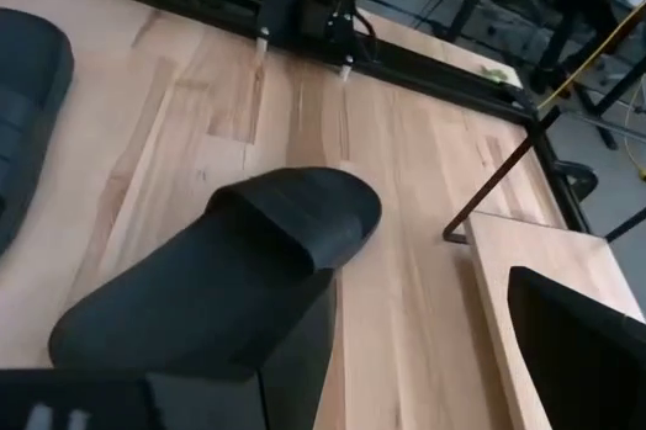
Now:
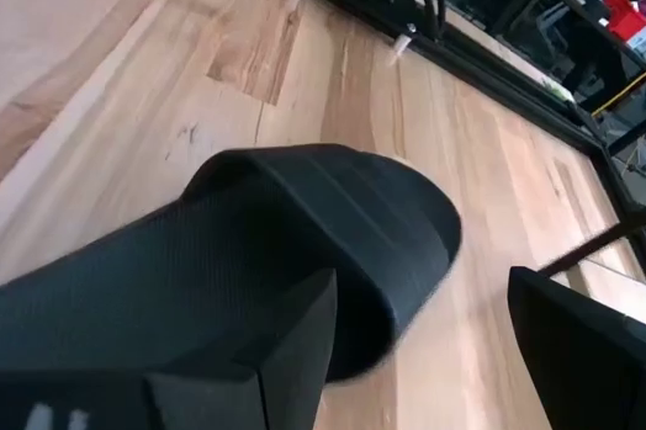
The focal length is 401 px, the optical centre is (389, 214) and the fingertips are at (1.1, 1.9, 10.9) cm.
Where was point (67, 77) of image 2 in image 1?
[130, 156]
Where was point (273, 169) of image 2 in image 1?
[248, 196]
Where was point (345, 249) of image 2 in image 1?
[296, 239]
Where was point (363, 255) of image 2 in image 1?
[307, 241]
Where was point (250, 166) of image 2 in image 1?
[235, 195]
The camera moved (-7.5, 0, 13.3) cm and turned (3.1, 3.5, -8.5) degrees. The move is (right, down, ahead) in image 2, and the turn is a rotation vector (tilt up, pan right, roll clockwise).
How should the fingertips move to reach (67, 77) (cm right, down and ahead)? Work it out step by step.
Match in image 1: (130, 156)
Lens distortion: small
With the camera's turn undone = (130, 156) rotated by (-3.1, -3.5, 8.5) degrees = (107, 135)
Shift in y = 135 - 77 = 58 px
Pixels from centre = 135 - 214 = -79 px
Depth = (focal length * move down - pixels from centre * move ahead) / shift = (401 * 0 - (-79) * 13.3) / 58 = (0 - (-1050.7)) / 58 = 1050.7 / 58 = 18.1 cm
Right of the camera ~ -14.8 cm
Down from the camera ~ -6.3 cm
From the fingertips = (right, down, depth) - fingertips = (-14.8, -6.3, 18.1) - (1.1, 1.9, 10.9) = (-15.9, -8.2, 7.2) cm
Would closing now pinch that exact spot? no
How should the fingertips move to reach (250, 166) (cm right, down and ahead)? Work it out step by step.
Match in image 1: (235, 195)
Lens distortion: too large to triangulate
Estimated depth ~ 14.6 cm
Right of the camera = (x - centre x) * depth / focal length = (250 - 389) * 14.6 / 401 = -5.1 cm
Down from the camera = (y - centre y) * depth / focal length = (166 - 214) * 14.6 / 401 = -1.7 cm
From the fingertips = (right, down, depth) - fingertips = (-5.1, -1.7, 14.6) - (1.1, 1.9, 10.9) = (-6.2, -3.6, 3.7) cm
Would closing now pinch that exact spot? no
